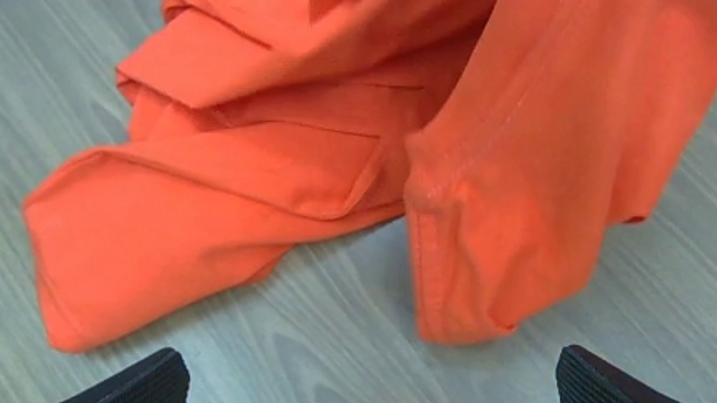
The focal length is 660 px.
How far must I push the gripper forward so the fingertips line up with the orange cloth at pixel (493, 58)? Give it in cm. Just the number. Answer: 12.3
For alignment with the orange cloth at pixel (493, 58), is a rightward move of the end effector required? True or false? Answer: True.
